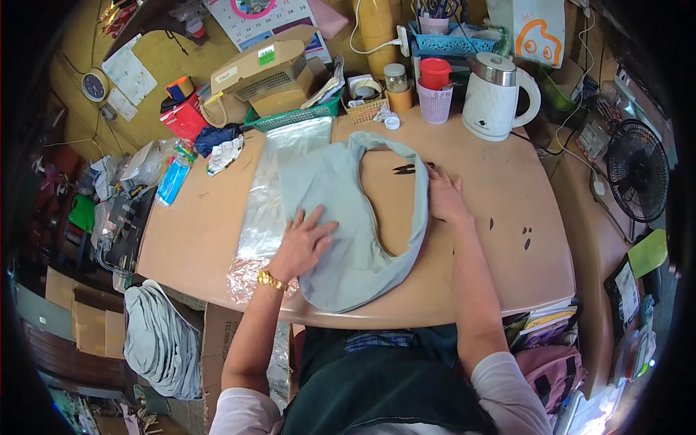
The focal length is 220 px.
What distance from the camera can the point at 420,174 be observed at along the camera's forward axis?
0.395 meters

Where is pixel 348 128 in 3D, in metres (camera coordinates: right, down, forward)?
(0.009, -0.266, 0.602)

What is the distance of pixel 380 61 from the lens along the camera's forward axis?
541mm

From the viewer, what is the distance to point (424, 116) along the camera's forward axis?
543mm

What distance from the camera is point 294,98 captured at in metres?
0.611

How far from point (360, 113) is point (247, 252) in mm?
478

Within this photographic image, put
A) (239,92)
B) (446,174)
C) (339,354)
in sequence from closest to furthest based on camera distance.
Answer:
1. (339,354)
2. (446,174)
3. (239,92)

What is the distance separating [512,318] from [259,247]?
2.021 ft

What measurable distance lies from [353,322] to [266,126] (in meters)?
0.643

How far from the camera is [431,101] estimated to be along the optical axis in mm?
472

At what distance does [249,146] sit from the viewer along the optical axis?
0.695 meters

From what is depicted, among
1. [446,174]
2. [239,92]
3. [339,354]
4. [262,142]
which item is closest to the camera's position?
[339,354]

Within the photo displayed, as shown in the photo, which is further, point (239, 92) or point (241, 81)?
point (239, 92)

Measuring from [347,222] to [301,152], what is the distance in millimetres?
272

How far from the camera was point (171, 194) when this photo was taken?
713 mm

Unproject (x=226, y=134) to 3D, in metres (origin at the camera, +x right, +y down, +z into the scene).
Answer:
(-0.448, -0.327, 0.711)

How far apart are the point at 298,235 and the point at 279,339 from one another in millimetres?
556

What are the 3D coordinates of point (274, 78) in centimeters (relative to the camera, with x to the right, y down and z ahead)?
(-19.7, -39.5, 50.6)

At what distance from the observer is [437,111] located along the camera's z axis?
1.638 feet

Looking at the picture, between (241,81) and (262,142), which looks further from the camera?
(262,142)

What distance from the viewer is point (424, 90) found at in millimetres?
462

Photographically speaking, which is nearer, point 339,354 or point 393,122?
point 339,354

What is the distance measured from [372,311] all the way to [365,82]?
1.922 ft
